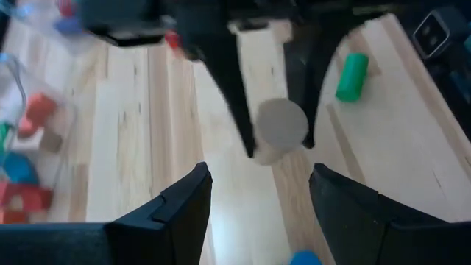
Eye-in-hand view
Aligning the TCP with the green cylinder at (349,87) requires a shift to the right.
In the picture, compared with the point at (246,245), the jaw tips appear higher.
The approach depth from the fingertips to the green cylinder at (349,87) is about 20.4 centimeters.
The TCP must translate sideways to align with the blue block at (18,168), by 33.1 centimeters to the left.
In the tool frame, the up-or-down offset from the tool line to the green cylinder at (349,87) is 0.9 centimeters up.
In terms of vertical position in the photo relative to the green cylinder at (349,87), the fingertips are further down.
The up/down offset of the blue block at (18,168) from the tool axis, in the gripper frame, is 10.8 centimeters down.
